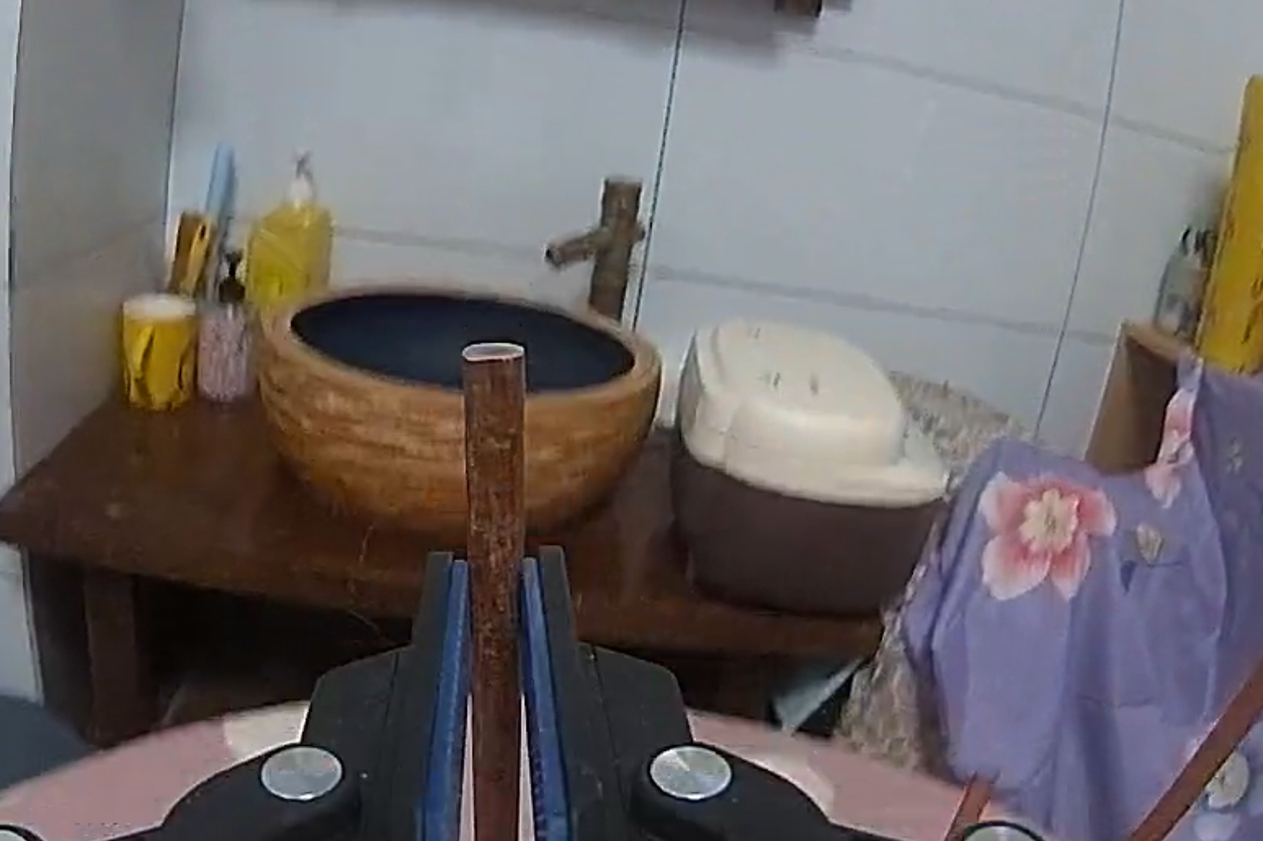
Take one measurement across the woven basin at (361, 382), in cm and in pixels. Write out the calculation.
Real span ≈ 33.9 cm
Edge pixels: (260, 379), (638, 446)
Span in pixels = √((638 − 260)² + (446 − 379)²) = 384 px
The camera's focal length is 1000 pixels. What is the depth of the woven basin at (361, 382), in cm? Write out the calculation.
Depth = focal length × real span ÷ span in pixels = 1000 × 33.9 ÷ 384 = 88.3 cm
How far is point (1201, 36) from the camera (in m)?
1.09
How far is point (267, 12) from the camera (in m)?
1.13
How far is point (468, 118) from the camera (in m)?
1.16
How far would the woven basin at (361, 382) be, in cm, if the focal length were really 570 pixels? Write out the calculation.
Depth = focal length × real span ÷ span in pixels = 570 × 33.9 ÷ 384 = 50.3 cm
